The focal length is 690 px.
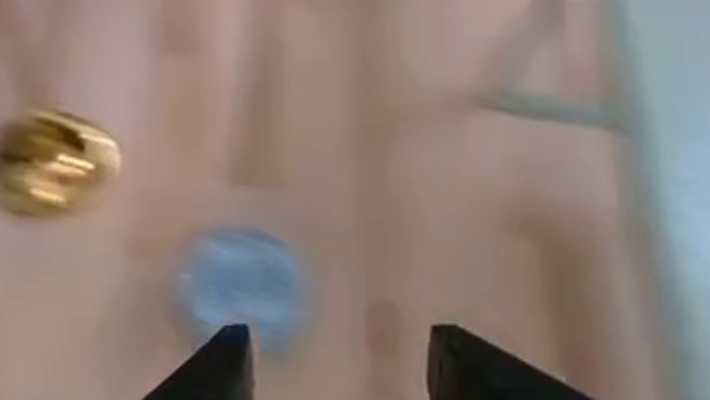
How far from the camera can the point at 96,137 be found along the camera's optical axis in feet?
1.271

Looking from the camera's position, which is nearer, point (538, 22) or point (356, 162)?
point (356, 162)

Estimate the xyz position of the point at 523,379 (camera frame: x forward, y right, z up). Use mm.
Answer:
(86, 21, -22)

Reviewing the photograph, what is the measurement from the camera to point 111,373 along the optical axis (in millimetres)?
326

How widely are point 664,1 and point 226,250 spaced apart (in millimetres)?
236

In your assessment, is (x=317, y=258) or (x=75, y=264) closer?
(x=75, y=264)

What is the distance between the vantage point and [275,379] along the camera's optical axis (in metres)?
0.344

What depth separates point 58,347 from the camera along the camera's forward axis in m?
0.325

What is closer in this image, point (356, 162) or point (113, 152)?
point (113, 152)

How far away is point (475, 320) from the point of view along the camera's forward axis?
38.8 cm

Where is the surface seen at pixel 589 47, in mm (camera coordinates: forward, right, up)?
(515, 165, 107)

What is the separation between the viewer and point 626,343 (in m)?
0.404

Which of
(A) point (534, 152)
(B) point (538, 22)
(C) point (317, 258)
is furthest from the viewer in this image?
(B) point (538, 22)

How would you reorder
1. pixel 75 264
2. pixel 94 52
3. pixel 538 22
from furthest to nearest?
pixel 538 22 → pixel 94 52 → pixel 75 264

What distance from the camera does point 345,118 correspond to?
435mm

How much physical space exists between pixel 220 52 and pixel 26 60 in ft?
0.382

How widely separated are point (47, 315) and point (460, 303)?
0.723 feet

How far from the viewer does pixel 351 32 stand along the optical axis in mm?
471

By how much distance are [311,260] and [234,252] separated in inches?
2.50

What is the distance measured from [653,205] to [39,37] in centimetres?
35.0

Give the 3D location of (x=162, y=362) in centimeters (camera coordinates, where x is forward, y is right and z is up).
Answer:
(33.4, -9.6, -8.1)

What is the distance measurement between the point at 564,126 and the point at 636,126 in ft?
0.567

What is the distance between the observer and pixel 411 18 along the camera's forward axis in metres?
0.490
